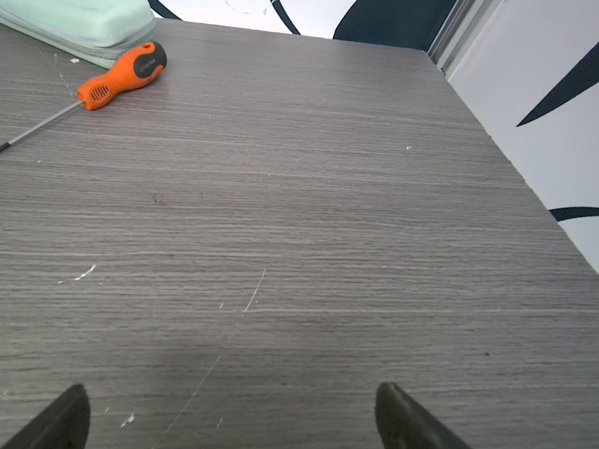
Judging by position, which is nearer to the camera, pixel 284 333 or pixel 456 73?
pixel 284 333

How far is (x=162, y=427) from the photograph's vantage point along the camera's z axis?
0.12m

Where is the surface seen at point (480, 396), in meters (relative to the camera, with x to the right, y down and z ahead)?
(0.088, 0.081, 0.170)

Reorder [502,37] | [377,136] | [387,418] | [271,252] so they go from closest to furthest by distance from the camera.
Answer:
1. [387,418]
2. [271,252]
3. [377,136]
4. [502,37]

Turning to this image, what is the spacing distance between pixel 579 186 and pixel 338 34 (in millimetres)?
299

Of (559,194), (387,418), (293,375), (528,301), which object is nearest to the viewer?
(387,418)

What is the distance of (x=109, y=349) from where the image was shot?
125 millimetres

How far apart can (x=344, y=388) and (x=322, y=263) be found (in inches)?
2.56

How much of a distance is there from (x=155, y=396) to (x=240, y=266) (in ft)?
0.24

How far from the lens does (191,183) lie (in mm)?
195

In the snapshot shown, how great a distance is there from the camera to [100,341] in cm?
12.5

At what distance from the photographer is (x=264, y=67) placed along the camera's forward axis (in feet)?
1.07

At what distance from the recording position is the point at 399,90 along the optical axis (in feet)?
1.19

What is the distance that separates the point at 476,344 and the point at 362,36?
14.94 inches

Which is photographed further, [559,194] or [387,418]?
[559,194]

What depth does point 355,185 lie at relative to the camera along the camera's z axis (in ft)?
0.79

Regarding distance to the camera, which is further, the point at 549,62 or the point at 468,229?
the point at 549,62

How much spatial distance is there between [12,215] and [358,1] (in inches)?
16.93

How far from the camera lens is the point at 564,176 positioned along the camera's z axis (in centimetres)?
33.2

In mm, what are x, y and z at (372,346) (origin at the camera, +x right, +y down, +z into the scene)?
(36, 60, 167)

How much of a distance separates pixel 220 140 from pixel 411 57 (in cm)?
31.5

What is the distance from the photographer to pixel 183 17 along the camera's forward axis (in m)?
0.36

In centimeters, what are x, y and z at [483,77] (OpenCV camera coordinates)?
(21.4, -16.6, 40.7)
